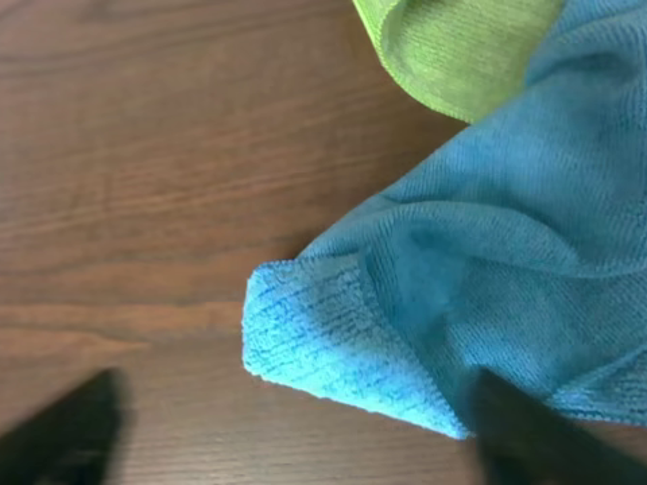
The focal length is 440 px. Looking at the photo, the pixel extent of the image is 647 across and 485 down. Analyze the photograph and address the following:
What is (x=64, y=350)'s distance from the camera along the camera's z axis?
0.233 m

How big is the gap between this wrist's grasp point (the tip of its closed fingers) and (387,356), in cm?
7.7

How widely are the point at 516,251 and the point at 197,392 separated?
0.163 meters

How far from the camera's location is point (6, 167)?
274 millimetres

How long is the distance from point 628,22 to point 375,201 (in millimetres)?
113

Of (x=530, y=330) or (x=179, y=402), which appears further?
(x=179, y=402)

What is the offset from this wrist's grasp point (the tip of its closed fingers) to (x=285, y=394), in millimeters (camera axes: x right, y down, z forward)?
(-11, 39, 116)

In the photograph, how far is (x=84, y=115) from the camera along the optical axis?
0.276 metres

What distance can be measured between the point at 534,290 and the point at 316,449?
121 millimetres

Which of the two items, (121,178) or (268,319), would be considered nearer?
(268,319)

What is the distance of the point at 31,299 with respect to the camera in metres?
0.244

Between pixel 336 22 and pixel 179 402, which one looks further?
pixel 336 22

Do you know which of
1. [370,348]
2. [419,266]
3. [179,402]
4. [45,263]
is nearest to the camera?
[370,348]

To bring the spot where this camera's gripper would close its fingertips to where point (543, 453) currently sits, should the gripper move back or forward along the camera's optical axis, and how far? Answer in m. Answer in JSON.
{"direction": "back", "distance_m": 0.027}

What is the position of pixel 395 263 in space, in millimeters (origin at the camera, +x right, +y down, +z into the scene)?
(29, 8, 181)

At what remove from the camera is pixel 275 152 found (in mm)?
247

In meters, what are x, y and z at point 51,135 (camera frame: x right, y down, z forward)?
(-0.181, -0.071, 0.276)

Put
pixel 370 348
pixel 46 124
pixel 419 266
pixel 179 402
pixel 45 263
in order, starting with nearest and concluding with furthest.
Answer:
pixel 370 348 → pixel 419 266 → pixel 179 402 → pixel 45 263 → pixel 46 124

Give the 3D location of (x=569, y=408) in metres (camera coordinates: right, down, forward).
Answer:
(0.101, 0.069, 0.188)

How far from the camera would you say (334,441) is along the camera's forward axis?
0.662ft

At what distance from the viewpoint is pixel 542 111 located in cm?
18.9

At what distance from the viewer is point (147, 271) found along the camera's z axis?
0.782ft

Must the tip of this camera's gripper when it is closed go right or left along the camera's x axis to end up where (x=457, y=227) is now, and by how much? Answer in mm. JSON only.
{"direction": "right", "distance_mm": 64}

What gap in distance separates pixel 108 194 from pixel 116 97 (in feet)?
0.227

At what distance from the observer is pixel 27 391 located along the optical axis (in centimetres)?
22.9

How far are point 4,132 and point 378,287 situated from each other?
280mm
